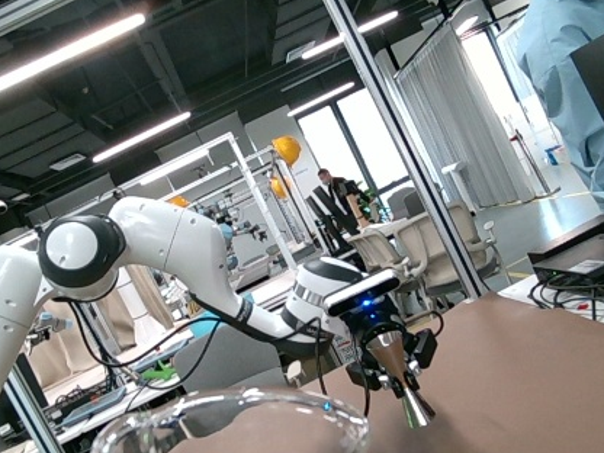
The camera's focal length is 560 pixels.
the point at 601,369-the point at 460,363 closer to camera = point at 601,369
the point at 222,395-the point at 346,317 closer to camera = point at 222,395
the point at 508,394-the point at 173,449 closer to camera = point at 173,449
camera-to-point at 594,372 distance (meters) = 0.82
true distance the point at 222,395 to the point at 508,394 (meters) = 0.84
distance the point at 173,449 to the point at 346,317 (meters) = 0.70
